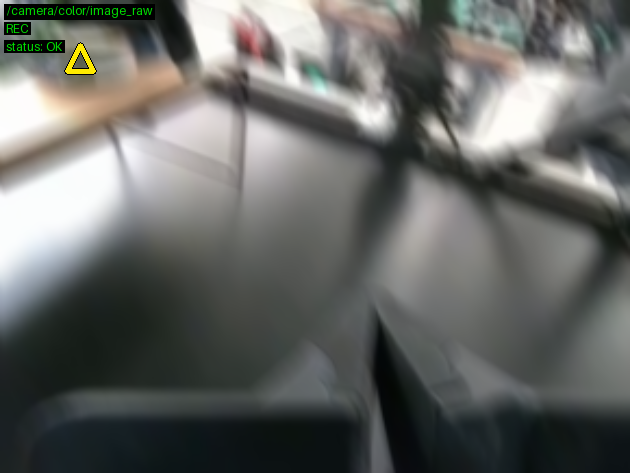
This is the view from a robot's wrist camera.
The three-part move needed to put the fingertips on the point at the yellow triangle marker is 8.1 in to the left, 3.0 in up and 9.8 in forward.
